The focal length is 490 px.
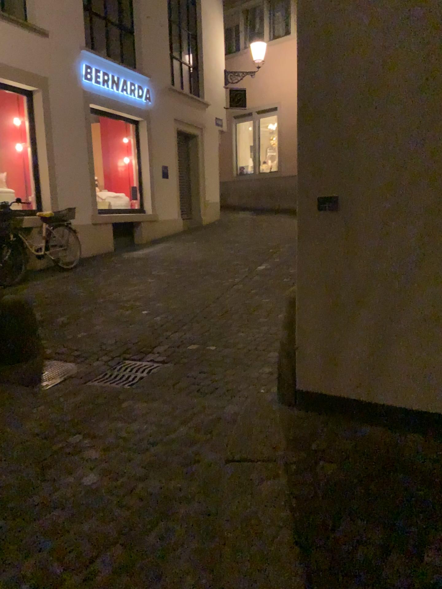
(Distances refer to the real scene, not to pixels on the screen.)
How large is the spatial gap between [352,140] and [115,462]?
2.00m

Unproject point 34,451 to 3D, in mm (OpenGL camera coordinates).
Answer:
(-999, -878, -2637)

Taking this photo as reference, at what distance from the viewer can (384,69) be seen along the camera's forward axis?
91.1 inches

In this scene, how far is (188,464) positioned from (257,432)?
422mm

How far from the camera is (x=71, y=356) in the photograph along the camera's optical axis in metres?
4.15

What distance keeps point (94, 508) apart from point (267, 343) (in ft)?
7.66

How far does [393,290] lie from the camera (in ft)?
8.02

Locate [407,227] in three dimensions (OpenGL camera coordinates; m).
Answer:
(0.91, 0.29, -2.37)

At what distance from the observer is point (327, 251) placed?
2.59 m

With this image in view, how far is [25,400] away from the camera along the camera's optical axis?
3.35 metres

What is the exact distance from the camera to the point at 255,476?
7.24 ft

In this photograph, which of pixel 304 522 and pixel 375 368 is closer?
pixel 304 522

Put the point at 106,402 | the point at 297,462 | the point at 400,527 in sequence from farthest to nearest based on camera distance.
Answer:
the point at 106,402, the point at 297,462, the point at 400,527

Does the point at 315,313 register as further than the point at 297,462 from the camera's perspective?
Yes

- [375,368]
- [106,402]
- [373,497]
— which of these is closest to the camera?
[373,497]

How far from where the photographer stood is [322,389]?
2723mm

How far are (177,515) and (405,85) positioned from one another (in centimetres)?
217

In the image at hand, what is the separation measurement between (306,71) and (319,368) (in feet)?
5.13

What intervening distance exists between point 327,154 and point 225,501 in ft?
5.66

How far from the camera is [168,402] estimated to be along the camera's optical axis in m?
3.15

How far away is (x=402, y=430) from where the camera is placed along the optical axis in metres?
2.49

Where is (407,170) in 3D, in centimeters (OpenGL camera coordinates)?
(89, 56, -232)

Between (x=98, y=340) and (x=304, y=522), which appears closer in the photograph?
(x=304, y=522)
